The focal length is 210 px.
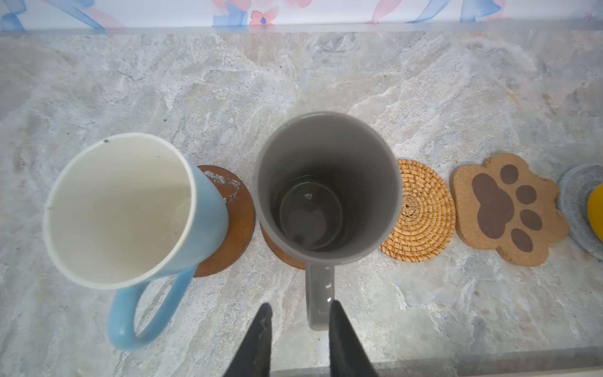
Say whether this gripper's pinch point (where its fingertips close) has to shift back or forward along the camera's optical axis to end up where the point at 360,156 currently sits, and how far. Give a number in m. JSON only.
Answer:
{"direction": "forward", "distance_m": 0.042}

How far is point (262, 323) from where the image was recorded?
8.0 cm

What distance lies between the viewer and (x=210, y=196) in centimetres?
14.6

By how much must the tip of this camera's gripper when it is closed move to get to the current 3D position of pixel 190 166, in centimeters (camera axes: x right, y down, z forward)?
(-6.2, -6.6, 3.1)

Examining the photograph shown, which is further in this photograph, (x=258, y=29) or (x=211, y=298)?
(x=258, y=29)

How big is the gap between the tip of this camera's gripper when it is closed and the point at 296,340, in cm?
14.1

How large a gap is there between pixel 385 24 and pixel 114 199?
386 millimetres

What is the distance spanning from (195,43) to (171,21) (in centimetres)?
6.1

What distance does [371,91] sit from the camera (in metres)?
0.273

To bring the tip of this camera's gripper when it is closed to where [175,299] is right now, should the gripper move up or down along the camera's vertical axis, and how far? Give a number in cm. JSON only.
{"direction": "down", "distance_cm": 2.7}

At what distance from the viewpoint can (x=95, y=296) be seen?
0.704ft

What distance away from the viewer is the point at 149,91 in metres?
0.268

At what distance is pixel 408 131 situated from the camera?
0.261 meters

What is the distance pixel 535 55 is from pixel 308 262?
425mm

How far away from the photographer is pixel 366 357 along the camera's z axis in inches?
2.60

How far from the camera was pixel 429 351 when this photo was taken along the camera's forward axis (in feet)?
0.680

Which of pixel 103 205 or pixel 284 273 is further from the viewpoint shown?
pixel 284 273

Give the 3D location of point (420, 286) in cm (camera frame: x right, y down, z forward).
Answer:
(12.9, 9.1, 22.1)

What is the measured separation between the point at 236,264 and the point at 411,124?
25.9 cm

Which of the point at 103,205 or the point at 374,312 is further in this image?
the point at 374,312

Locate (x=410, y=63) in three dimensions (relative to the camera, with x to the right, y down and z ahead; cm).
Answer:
(15.3, -16.3, 28.3)

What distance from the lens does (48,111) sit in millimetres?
260

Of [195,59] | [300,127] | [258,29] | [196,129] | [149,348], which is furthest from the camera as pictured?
[258,29]

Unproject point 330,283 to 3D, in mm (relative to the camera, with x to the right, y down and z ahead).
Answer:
(18, 45, 113)

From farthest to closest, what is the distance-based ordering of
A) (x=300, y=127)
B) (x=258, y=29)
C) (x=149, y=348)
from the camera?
(x=258, y=29)
(x=149, y=348)
(x=300, y=127)

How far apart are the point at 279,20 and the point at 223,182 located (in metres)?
0.244

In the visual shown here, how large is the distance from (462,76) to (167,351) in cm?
45.4
